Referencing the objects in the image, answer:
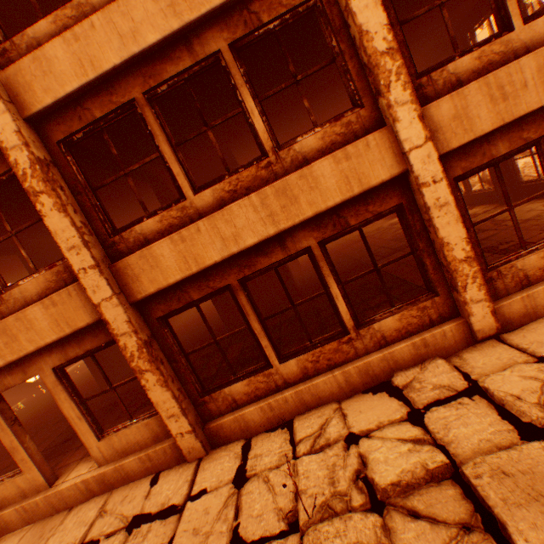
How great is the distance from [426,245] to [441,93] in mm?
2105

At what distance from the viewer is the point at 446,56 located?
861 cm

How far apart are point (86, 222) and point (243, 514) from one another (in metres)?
4.52

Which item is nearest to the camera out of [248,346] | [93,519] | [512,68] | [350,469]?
[350,469]

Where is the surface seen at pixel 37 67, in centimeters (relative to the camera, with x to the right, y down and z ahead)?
(-323, -282, 376)

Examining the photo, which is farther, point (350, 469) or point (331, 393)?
point (331, 393)

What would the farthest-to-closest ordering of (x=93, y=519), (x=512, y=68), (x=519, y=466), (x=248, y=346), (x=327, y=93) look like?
1. (x=327, y=93)
2. (x=248, y=346)
3. (x=93, y=519)
4. (x=512, y=68)
5. (x=519, y=466)

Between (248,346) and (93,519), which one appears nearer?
(93,519)

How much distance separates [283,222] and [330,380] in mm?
2629

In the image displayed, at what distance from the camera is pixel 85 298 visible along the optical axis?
4.29 metres

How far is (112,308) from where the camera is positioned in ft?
13.5

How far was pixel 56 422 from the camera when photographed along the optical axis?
8.60m

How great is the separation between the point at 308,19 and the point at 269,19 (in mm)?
1977

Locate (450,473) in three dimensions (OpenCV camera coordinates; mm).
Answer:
(1736, 1969, 2652)

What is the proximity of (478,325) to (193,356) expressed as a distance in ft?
24.3

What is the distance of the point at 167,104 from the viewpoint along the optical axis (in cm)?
548

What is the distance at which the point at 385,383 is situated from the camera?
4156 millimetres

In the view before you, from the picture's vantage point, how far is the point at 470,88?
364cm

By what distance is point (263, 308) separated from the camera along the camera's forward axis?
9859 millimetres

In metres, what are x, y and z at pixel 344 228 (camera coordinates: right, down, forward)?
(1.10, -0.66, 4.12)

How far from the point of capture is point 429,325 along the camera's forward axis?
432 centimetres

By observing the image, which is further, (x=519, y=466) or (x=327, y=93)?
(x=327, y=93)

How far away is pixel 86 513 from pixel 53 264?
410 cm
